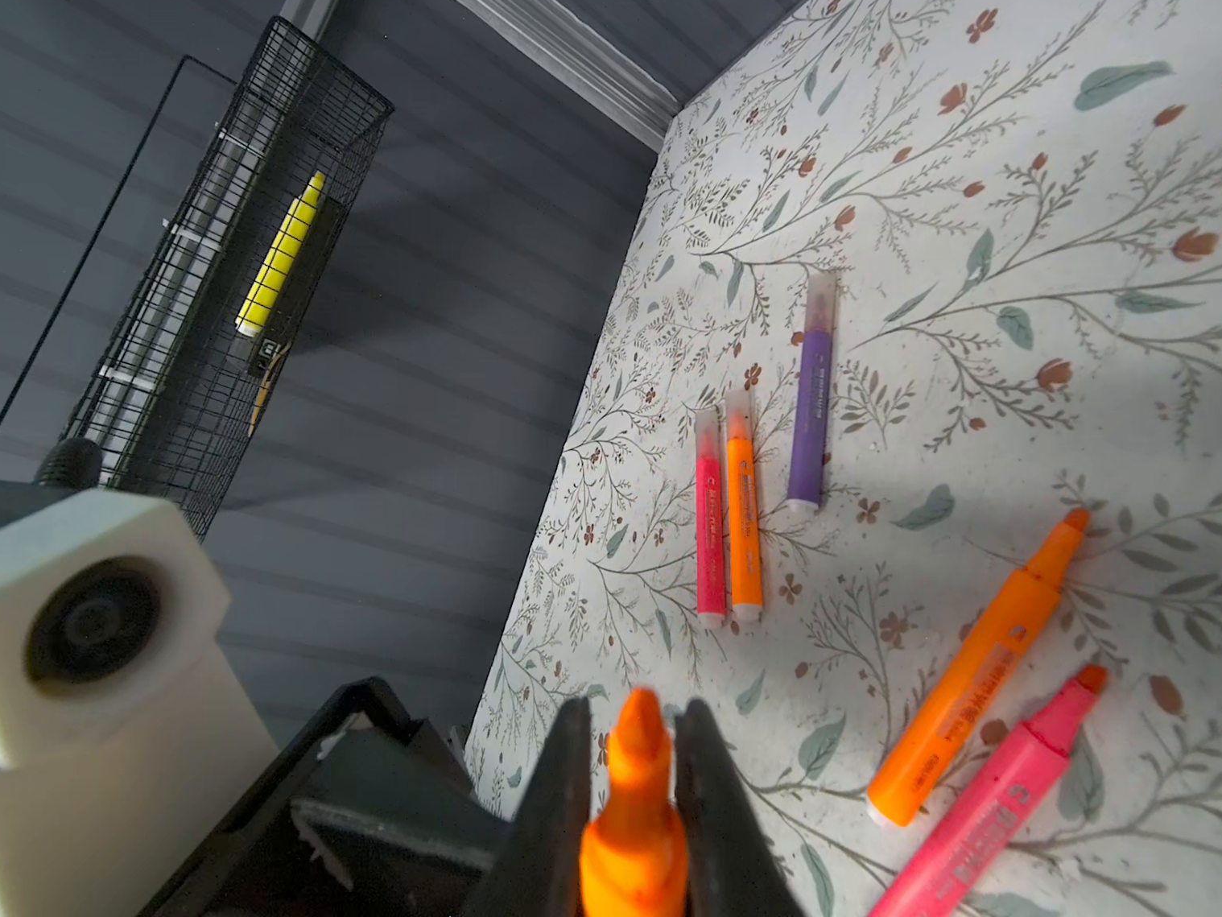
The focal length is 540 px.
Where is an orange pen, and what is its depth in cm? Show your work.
Location: (1017, 617)
Endpoints: (876, 821), (1087, 512)
Size in the image = √((1087 − 876)² + (821 − 512)²) = 374 px
True size ≈ 12.3 cm
Depth = focal length × true size ÷ size in the image = 540 × 12.3 ÷ 374 = 17.8 cm
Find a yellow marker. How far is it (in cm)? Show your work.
Location: (303, 210)
Endpoints: (244, 334), (321, 173)
Size in the image = √((321 − 244)² + (334 − 173)²) = 178 px
True size ≈ 12.4 cm
Depth = focal length × true size ÷ size in the image = 540 × 12.4 ÷ 178 = 37.6 cm
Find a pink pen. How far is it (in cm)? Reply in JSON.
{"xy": [1028, 764], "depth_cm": 16.0}
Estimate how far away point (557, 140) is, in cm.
64.5
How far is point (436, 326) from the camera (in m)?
0.581
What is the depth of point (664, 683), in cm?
32.8
